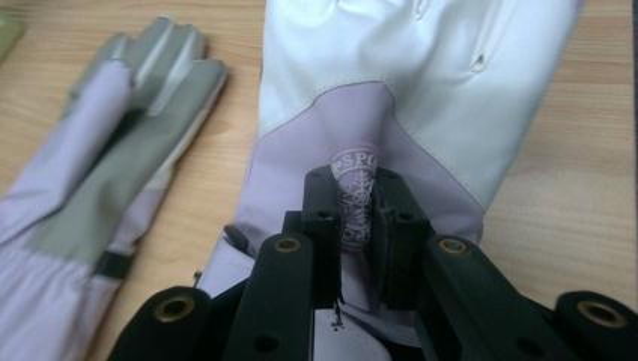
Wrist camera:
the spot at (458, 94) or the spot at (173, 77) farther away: the spot at (173, 77)
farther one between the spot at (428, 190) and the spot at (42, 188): the spot at (42, 188)
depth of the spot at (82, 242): 7.2 inches
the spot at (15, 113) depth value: 11.4 inches
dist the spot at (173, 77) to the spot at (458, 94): 7.8 inches
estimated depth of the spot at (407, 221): 2.9 inches
